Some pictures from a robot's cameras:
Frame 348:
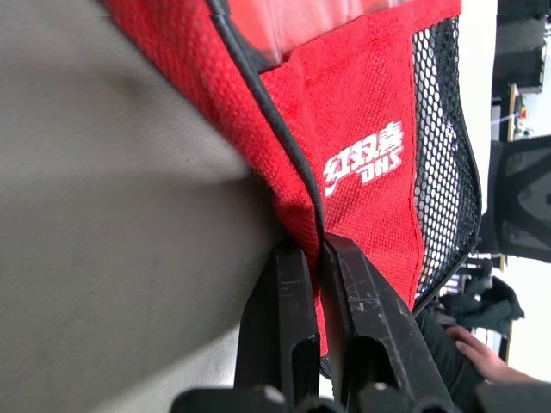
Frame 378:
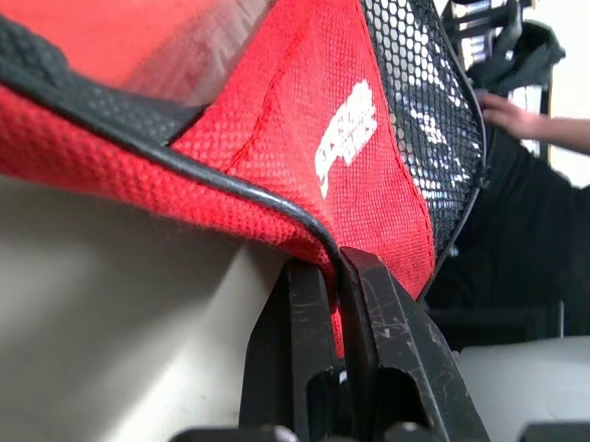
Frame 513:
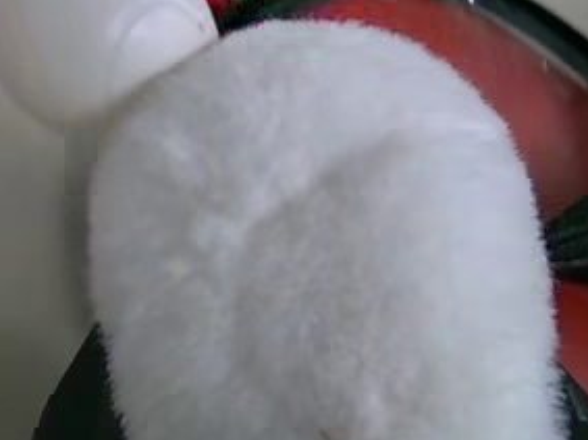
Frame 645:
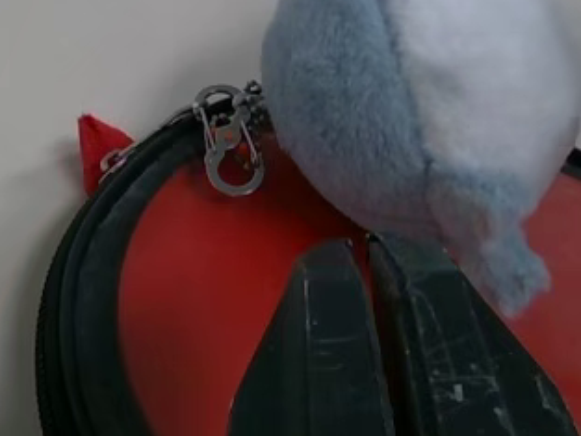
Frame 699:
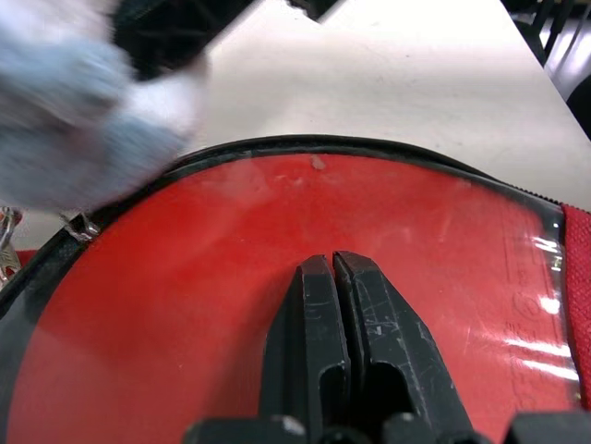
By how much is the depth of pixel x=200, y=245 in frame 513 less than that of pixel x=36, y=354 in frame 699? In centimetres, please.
2.9
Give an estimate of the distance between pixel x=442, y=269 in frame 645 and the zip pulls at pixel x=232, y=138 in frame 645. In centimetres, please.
10.2
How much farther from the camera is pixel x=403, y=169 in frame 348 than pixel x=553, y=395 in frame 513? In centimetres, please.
6.5
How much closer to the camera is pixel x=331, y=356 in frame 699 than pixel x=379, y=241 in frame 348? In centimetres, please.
6.3
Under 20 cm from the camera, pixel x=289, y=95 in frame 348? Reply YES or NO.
YES.
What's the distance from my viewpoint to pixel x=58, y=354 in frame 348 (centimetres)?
6.5
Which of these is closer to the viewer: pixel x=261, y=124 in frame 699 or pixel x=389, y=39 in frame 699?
pixel x=261, y=124 in frame 699
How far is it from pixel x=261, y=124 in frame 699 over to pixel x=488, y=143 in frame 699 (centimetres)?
12.8
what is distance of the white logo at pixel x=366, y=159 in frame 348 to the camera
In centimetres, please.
11.8
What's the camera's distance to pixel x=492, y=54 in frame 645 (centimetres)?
14.5
